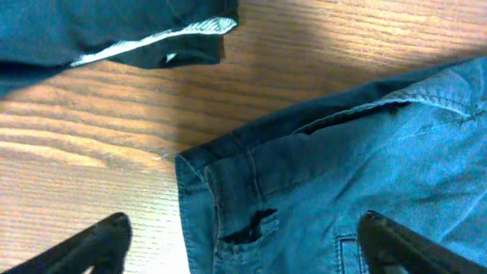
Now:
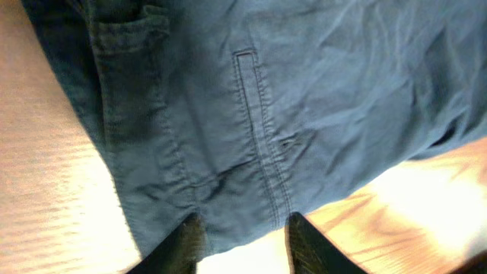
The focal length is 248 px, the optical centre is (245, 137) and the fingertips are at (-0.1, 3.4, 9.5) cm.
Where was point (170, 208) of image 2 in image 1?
out of view
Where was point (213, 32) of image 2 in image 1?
[319, 217]
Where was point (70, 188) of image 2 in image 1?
out of view
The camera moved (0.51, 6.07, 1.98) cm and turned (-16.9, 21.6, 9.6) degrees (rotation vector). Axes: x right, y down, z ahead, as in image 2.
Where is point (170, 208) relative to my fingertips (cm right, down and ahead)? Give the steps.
Same point in image 1: out of view, so can't triangulate
Depth ≈ 16.2 cm
Right of the camera = (x - centre x) · depth / focal length = (170 - 245) · 16.2 / 248 = -4.9 cm
Down from the camera = (y - centre y) · depth / focal length = (208 - 137) · 16.2 / 248 = 4.6 cm
From the fingertips = (right, down, depth) - fingertips = (-4.9, 4.6, 16.2) - (-0.1, 3.4, 9.5) = (-4.8, 1.2, 6.7) cm
Between the fingers? no
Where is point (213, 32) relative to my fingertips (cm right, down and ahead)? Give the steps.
Same point in image 1: (319, 217)
Lens distortion: small
Without the rotation = (319, 217) rotated by (16.9, -21.6, -9.6) degrees = (227, 134)
Parallax in y = 134 - 32 = 102 px
Pixels from centre = 134 - 137 = -3 px
Depth = (focal length · move down - pixels from centre · move ahead) / parallax = (248 · 6.07 - (-3) · 1.98) / 102 = (1505.36 - (-5.94)) / 102 = 1511.3 / 102 = 14.8 cm
Right of the camera = (x - centre x) · depth / focal length = (213 - 245) · 14.8 / 248 = -1.9 cm
Down from the camera = (y - centre y) · depth / focal length = (32 - 137) · 14.8 / 248 = -6.3 cm
From the fingertips = (right, down, depth) - fingertips = (-1.9, -6.3, 14.8) - (-0.1, 3.4, 9.5) = (-1.8, -9.7, 5.3) cm
Between the fingers? no
